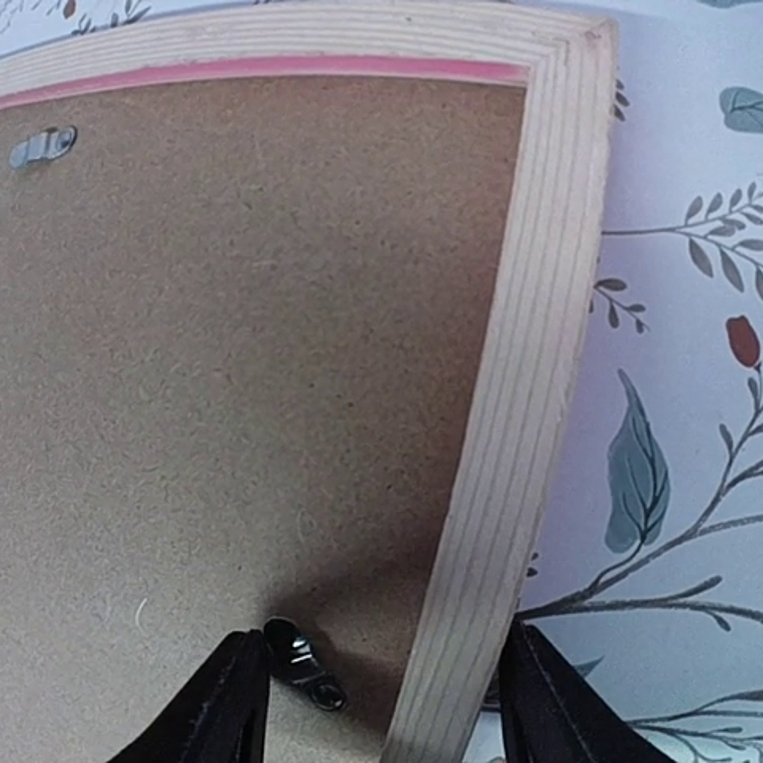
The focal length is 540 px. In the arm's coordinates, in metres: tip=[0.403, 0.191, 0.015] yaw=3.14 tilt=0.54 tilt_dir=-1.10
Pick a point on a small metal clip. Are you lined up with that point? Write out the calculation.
Small metal clip: at (48, 143)
Going straight down, the gripper lands at: (382, 655)
Error right in the image ≈ -0.093 m
Error up in the image ≈ 0.121 m
Image right, in the arm's axes = (cos(yaw), sin(yaw)) = (cos(3.14), sin(3.14)) = (-1.000, 0.002)
Image up, in the arm's axes = (-sin(yaw), cos(yaw)) = (-0.002, -1.000)
Move = error right * image right + error up * image up = -0.093 * (-1.000, 0.002) + 0.121 * (-0.002, -1.000) = (0.093, -0.121) m
Goal = tip + move = (0.403, 0.191) + (0.093, -0.121) = (0.496, 0.070) m
Distance to move = sqrt(0.093^2 + (-0.121)^2) = 0.153 m
Lined up (within 0.02 m)? 0.153 >= 0.02, so no
